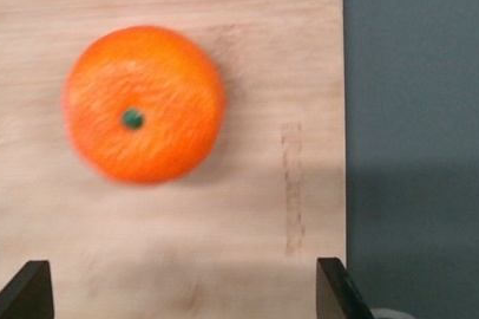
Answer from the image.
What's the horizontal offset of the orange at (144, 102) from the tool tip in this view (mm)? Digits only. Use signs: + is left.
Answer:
16
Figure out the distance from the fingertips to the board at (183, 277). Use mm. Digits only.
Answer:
82
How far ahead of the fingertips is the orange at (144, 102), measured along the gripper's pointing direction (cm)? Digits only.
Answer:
1.6
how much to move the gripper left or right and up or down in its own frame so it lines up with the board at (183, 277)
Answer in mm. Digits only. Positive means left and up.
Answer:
6, -30
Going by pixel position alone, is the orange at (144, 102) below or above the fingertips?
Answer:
above
